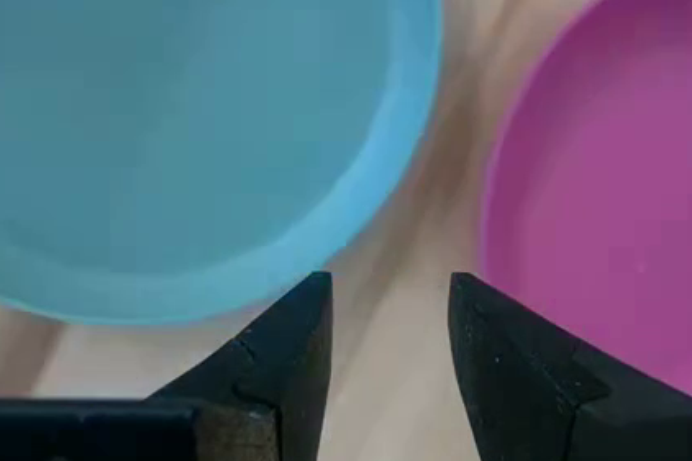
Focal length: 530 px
(1) From which side should air be blown at the pale pink plate at (676, 235) to move it toward the photo's middle, left or right?
Solution: right
(2) Measuring x from the photo's centre, increasing to the left, is the pale pink plate at (676, 235)'s horizontal error positive or negative?
Solution: negative
